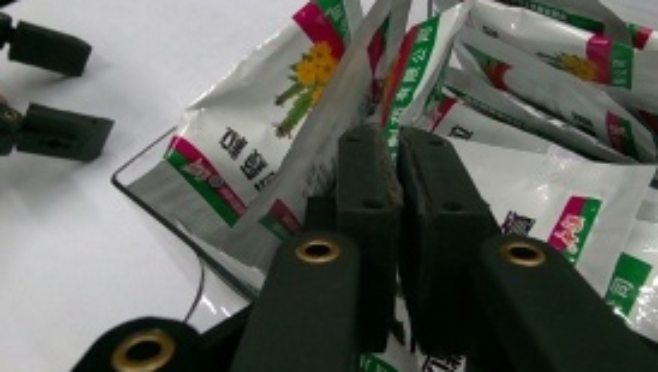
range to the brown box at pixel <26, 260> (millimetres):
not in this picture
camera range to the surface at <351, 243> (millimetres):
73
